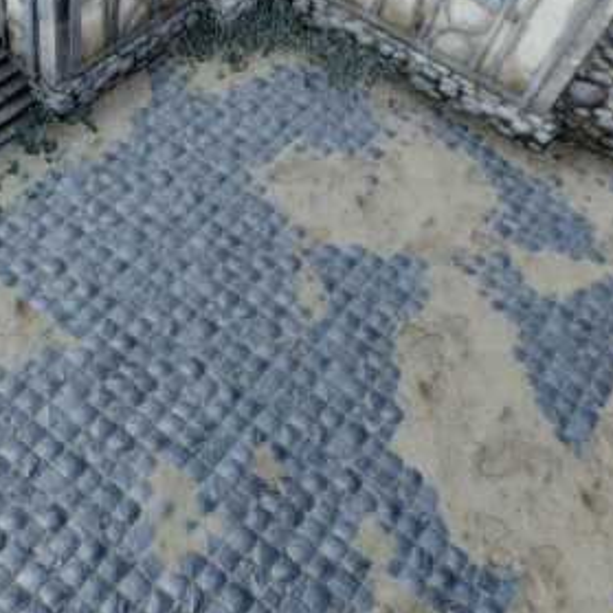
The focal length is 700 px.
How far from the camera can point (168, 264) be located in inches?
323

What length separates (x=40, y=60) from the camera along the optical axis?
867 centimetres

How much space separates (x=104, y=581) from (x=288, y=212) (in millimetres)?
5175

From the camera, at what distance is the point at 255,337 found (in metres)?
7.94

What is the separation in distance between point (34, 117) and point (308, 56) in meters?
4.47

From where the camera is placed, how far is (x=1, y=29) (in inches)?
340

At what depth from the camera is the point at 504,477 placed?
777 centimetres

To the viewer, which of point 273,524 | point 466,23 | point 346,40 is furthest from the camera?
point 346,40

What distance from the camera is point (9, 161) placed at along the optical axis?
8250 millimetres

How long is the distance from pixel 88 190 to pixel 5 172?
1.01 metres

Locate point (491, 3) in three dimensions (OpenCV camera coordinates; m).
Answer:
(2.34, -4.00, 10.46)

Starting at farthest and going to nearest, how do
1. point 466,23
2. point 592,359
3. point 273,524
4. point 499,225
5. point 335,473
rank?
1. point 466,23
2. point 499,225
3. point 592,359
4. point 335,473
5. point 273,524

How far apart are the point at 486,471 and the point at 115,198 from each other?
532cm

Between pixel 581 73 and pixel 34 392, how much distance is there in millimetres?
8621

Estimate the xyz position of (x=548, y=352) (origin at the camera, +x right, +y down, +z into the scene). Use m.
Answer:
(2.78, 0.61, 9.01)

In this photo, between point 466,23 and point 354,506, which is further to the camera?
point 466,23

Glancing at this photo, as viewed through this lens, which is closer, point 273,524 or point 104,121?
point 273,524

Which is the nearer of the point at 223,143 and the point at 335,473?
the point at 335,473

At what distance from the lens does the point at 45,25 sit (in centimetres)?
826

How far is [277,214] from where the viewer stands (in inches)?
361

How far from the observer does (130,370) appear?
23.7ft

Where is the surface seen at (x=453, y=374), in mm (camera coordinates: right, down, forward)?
(1601, 823, 8409)

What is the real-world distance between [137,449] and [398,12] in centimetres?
779
